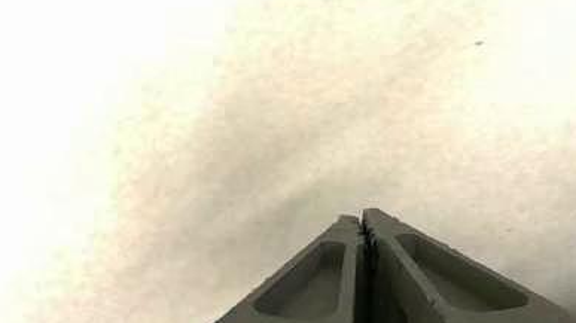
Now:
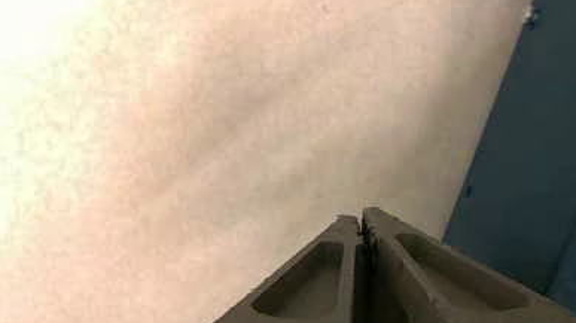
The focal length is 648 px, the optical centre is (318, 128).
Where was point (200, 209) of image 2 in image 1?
out of view
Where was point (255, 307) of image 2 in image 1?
on the gripper
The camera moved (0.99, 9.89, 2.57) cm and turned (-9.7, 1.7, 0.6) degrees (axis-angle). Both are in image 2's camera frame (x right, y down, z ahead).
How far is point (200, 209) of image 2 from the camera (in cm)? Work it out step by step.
In image 1: out of view, so can't triangulate
Depth by eye ≈ 19.6 cm
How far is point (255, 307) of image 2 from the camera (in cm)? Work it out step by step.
In image 1: it moves with the camera, so can't triangulate
Depth by eye ≈ 9.1 cm
